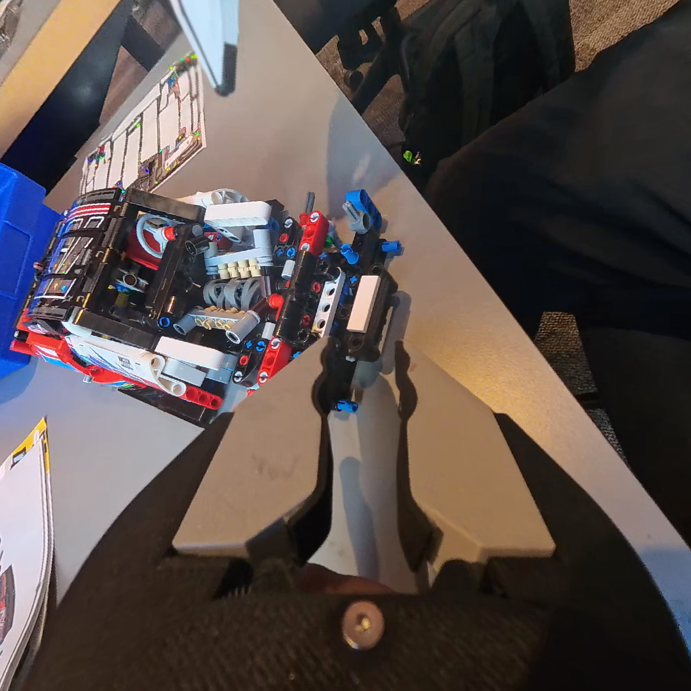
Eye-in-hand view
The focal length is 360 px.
farther-by the point at [2, 326] vs the point at [294, 71]:
0.065 metres
camera depth of the point at [542, 224]:
0.290 metres
closer: the point at [451, 496] or the point at [28, 661]:
the point at [451, 496]
shallower of the point at [494, 190] and the point at [459, 5]:
the point at [494, 190]
